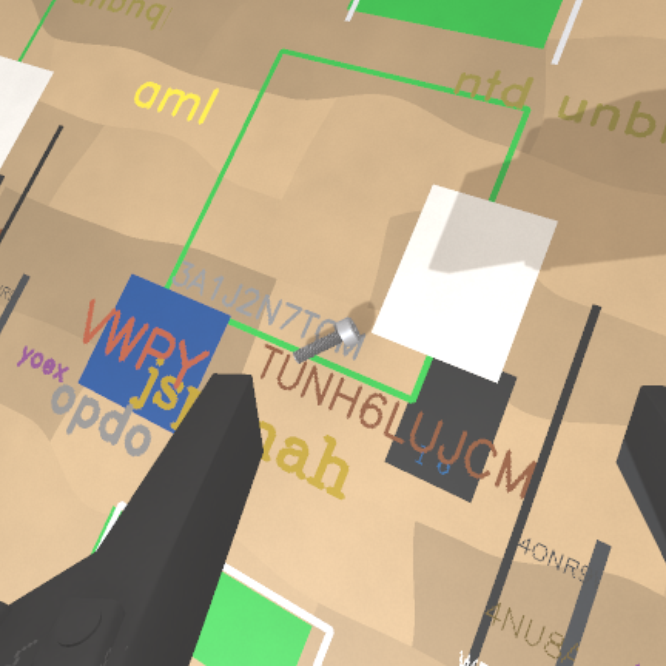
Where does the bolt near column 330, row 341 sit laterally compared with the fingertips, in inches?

left by 1.3 in

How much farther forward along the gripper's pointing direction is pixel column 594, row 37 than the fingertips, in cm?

12.6 cm

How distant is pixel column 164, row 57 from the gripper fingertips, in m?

0.214 m

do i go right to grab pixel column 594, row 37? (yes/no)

yes

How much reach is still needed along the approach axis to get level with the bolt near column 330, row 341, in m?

0.060 m

